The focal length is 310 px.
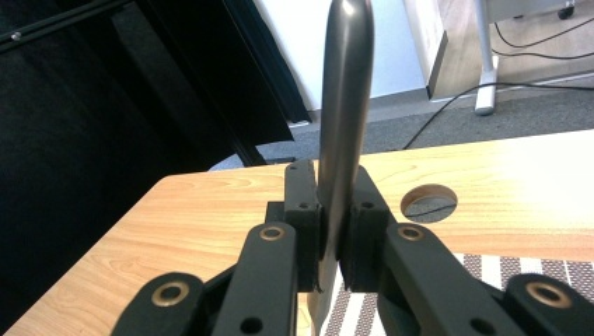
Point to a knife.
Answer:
(343, 118)

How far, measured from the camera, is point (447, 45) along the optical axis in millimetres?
2007

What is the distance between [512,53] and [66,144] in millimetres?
2069

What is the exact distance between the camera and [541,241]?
20.7cm

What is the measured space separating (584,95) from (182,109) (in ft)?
5.477

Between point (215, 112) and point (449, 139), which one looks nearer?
point (449, 139)

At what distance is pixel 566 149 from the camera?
0.838ft

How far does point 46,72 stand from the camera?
3.476 ft

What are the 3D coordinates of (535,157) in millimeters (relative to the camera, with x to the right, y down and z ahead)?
(209, -10, 263)

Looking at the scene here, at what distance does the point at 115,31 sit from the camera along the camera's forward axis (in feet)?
4.099

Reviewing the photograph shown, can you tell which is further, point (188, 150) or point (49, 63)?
point (188, 150)

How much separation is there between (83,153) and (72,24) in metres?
0.462

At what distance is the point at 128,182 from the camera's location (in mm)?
1260

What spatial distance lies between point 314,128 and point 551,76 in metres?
1.195

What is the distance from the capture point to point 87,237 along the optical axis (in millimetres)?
1134

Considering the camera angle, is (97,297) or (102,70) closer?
(97,297)

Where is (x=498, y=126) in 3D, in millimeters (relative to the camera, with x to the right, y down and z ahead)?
(809, -168, 1207)

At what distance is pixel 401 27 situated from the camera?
1453mm
